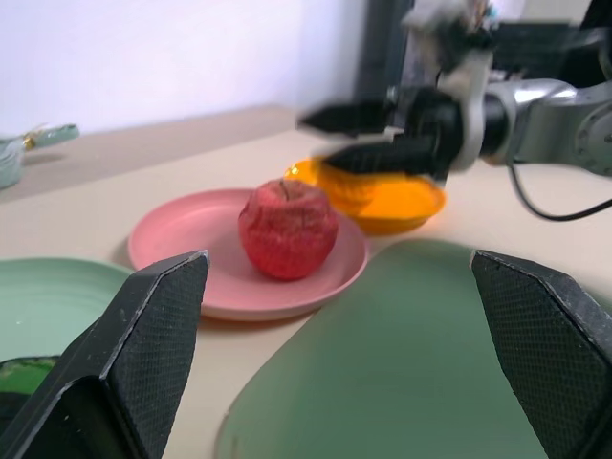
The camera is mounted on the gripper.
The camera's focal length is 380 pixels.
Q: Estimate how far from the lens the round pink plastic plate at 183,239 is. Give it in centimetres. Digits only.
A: 34.0
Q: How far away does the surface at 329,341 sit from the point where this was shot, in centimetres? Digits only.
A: 24.9
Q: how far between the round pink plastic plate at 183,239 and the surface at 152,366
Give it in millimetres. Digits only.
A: 285
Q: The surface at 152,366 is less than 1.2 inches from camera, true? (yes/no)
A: No.
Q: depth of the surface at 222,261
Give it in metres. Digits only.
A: 0.318
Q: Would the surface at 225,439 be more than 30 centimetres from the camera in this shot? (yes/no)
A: No.
